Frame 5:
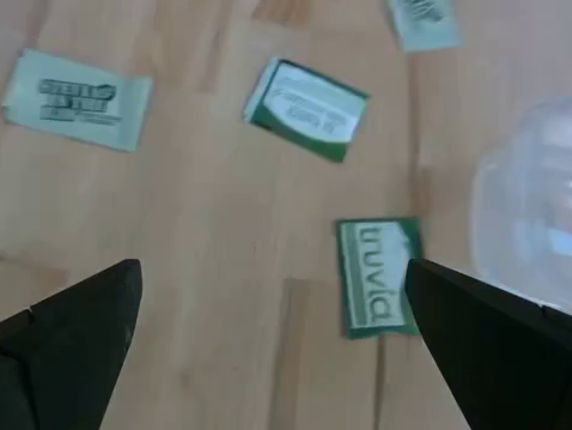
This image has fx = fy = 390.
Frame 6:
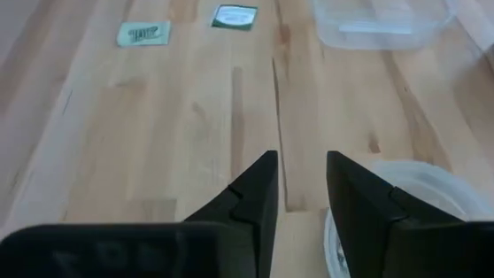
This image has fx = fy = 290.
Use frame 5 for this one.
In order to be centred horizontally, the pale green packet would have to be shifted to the right.
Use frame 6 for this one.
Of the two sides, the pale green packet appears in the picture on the left.
